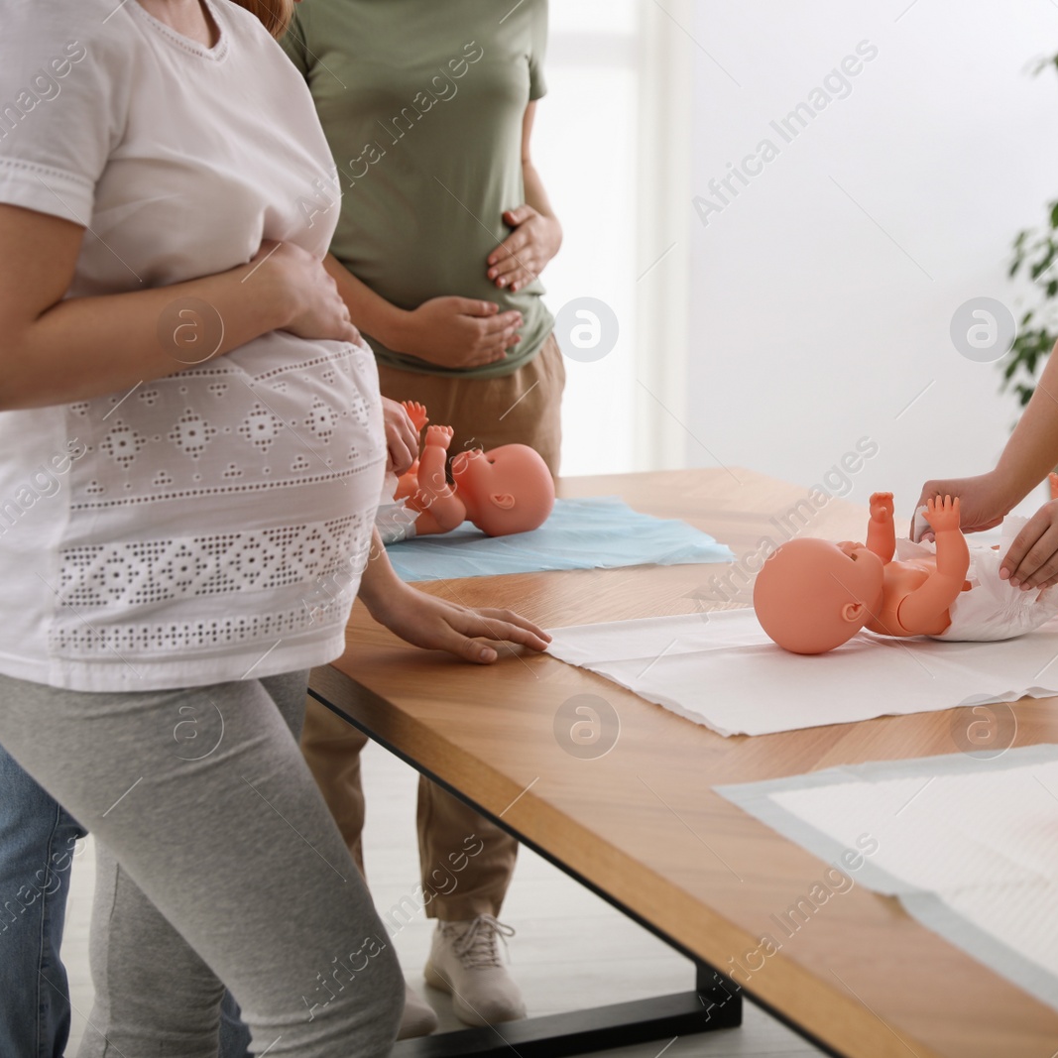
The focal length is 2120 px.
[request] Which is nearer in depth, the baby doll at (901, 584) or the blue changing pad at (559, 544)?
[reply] baby doll
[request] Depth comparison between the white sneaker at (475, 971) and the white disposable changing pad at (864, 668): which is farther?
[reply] white sneaker
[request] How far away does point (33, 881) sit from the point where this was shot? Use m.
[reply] 2.31
